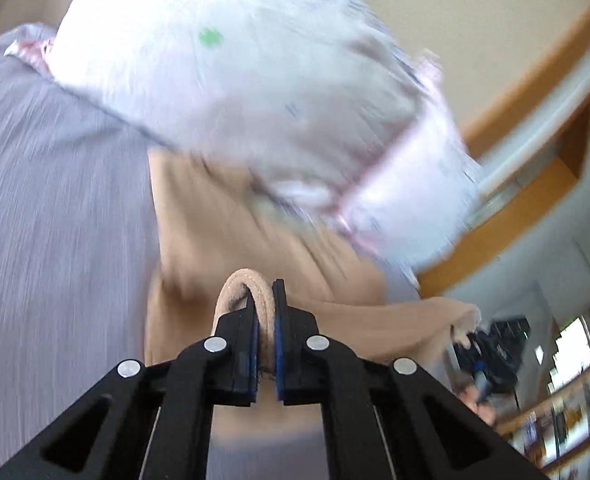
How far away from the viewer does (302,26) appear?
244 mm

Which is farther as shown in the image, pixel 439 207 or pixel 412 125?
pixel 439 207

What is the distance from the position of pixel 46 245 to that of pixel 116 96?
19.4cm

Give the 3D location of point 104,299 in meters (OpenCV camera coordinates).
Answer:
(-0.135, 0.047, 0.163)

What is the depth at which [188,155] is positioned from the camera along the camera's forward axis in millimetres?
309

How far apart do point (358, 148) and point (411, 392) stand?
42.3 centimetres

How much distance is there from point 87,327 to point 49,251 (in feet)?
0.202

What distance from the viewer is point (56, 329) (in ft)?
0.403

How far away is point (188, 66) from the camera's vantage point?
0.234 meters

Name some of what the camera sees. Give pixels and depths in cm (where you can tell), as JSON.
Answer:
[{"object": "wooden ledge", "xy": [532, 205]}, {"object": "lilac bed sheet", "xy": [19, 205]}, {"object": "small tan garment", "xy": [232, 237]}, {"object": "white patterned pillow", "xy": [223, 59], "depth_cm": 24.1}]

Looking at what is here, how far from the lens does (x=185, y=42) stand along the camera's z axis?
0.705 feet

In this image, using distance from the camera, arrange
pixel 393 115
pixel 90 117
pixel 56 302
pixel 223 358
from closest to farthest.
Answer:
pixel 223 358 < pixel 56 302 < pixel 90 117 < pixel 393 115

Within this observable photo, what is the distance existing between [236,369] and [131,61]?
305 mm

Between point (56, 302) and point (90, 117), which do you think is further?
point (90, 117)

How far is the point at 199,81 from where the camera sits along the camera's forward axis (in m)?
0.250

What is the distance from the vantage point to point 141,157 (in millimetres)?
259

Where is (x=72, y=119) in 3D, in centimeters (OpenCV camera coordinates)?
(-23.5, -12.6, 20.4)

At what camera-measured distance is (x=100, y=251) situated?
0.578 feet
